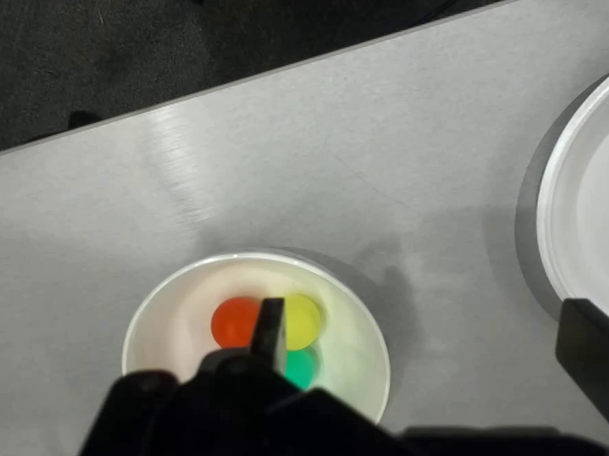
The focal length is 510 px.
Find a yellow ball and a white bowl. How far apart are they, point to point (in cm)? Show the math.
Yellow ball: at (302, 311), depth ≈ 36.0 cm
White bowl: at (170, 340), depth ≈ 36.7 cm
Difference in the image plane ≈ 9.8 cm
Depth difference = 36.7 − 36.0 = 0.7 cm
Total distance = √(difference in the image plane² + depth difference²) = √(9.8² + 0.7²) = 9.8 cm
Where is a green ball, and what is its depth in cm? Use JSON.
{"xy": [299, 358], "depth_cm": 37.3}
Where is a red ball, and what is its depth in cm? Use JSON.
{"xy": [234, 316], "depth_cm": 36.3}
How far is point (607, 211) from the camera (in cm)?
36.8
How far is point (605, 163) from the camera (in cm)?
35.6
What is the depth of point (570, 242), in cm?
36.9
